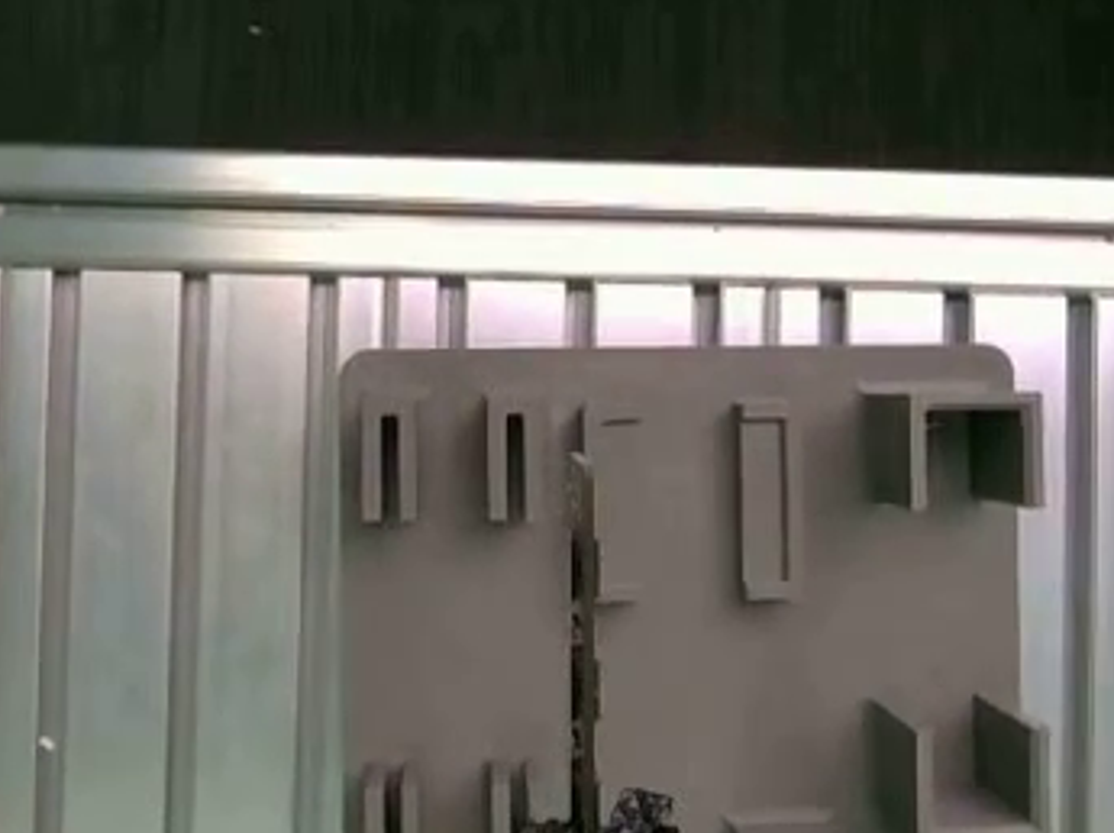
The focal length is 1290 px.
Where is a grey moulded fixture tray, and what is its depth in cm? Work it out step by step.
Location: (805, 540)
Endpoints: (346, 679), (1018, 671)
Size in pixels = √((1018 - 346)² + (679 - 671)²) = 672 px
Physical size ≈ 20.5 cm
Depth = focal length · physical size / size in pixels = 1290 · 20.5 / 672 = 39.4 cm
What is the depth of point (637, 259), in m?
0.398
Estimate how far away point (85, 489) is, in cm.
39.0
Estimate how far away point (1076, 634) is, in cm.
39.8
